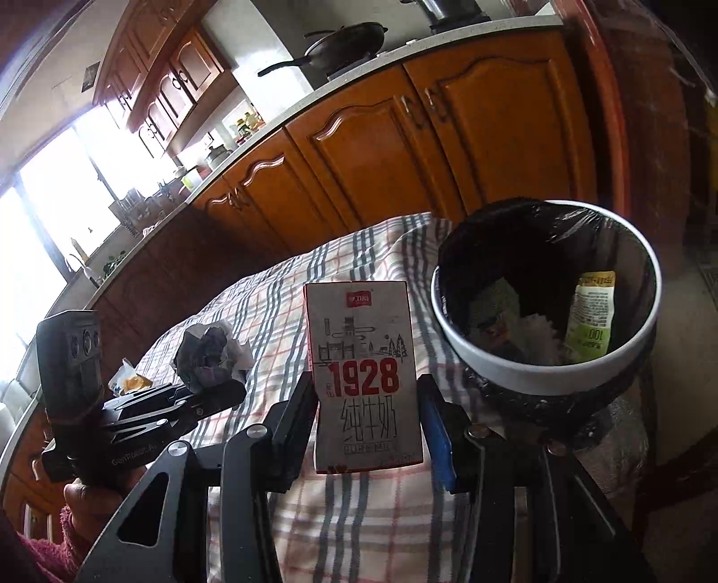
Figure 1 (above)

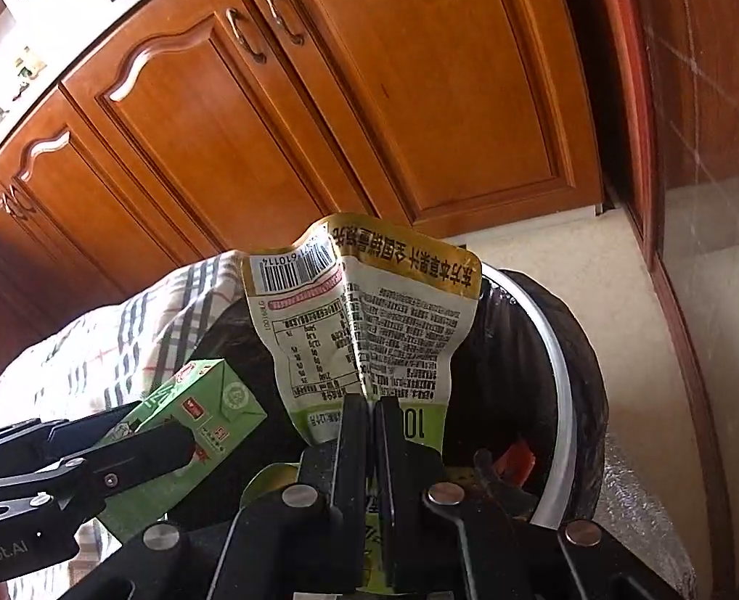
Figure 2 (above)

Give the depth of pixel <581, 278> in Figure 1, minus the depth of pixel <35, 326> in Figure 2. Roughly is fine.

-107 cm.

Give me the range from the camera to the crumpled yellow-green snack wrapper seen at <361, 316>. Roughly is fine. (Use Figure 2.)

13 cm.

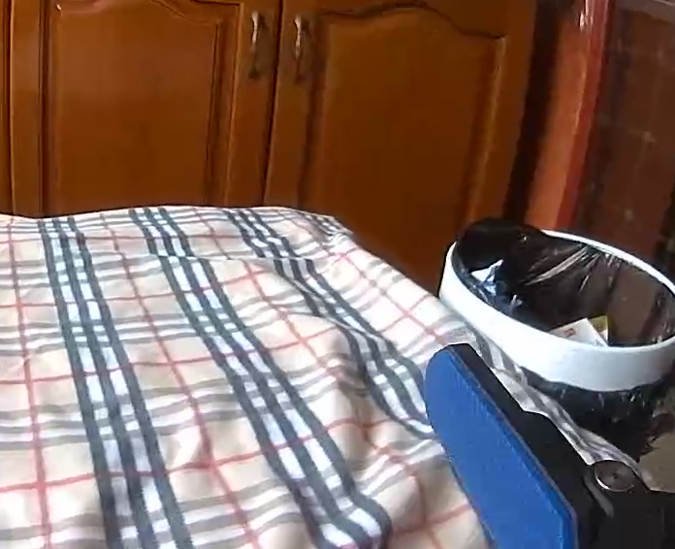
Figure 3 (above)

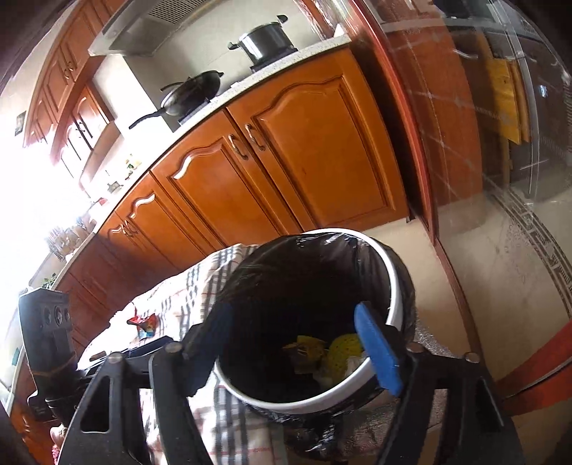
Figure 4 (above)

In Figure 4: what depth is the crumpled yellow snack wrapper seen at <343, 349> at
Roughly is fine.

27 cm.

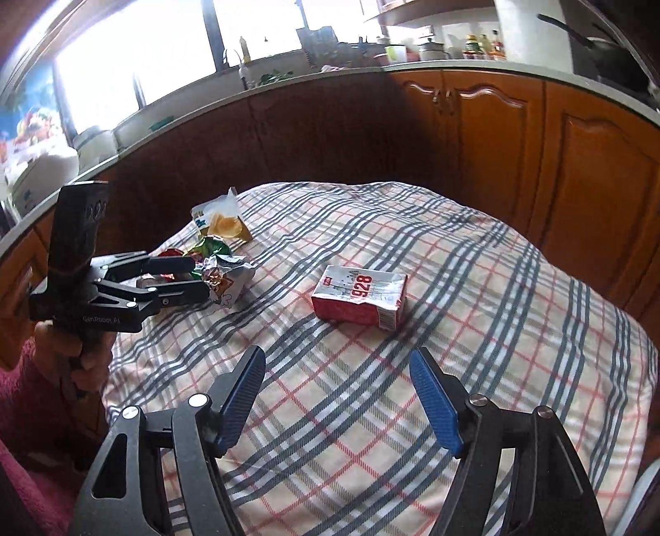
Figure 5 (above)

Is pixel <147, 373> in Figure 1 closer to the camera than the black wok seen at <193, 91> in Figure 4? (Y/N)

Y.

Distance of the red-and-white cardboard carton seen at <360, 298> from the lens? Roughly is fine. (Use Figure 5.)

23 cm.

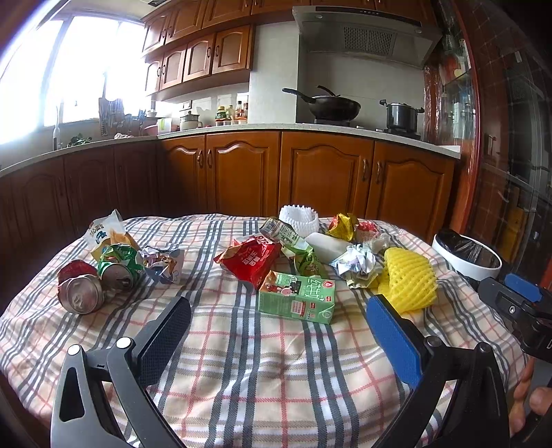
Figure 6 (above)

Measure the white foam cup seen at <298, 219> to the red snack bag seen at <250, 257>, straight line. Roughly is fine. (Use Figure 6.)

17 cm.

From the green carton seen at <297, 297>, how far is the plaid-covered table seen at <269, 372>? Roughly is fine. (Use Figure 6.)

9 cm.

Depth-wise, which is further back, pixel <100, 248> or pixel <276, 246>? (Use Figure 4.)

Pixel <100, 248>.

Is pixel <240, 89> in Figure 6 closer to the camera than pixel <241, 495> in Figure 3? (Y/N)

N.

